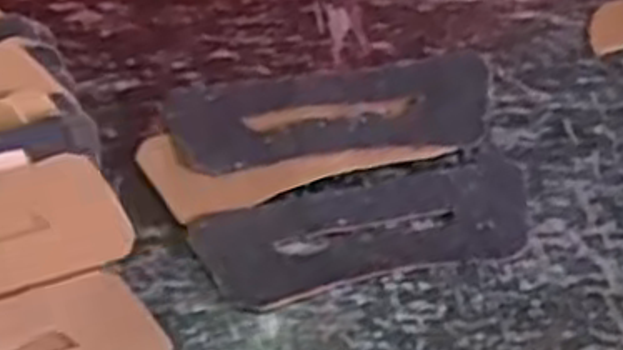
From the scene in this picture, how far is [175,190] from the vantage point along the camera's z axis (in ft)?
1.296

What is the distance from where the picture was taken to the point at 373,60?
44.0 centimetres

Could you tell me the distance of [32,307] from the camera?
0.355m

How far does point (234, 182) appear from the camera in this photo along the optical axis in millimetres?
396

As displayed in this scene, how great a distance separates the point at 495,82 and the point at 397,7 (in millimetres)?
53

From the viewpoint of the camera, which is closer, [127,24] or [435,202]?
[435,202]

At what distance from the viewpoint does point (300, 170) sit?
0.399 metres

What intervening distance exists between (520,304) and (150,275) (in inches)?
5.18

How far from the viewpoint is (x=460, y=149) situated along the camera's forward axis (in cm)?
41.2

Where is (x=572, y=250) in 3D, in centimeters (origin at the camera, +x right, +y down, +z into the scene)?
(9.5, 2.8, 39.2)

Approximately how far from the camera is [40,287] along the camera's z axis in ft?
1.173

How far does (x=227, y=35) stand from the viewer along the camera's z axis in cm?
44.4

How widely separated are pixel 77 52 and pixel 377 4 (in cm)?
12.4

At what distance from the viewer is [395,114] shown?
415mm

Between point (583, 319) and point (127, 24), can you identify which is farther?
point (127, 24)

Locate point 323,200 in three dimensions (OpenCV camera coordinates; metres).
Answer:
(0.005, 0.010, 0.403)

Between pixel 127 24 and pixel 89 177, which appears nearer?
pixel 89 177

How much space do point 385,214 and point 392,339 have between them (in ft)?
0.163

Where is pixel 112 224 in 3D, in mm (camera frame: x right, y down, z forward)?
(-69, 17, 374)

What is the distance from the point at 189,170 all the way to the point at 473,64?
0.119 metres

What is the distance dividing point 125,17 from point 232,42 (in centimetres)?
4.5
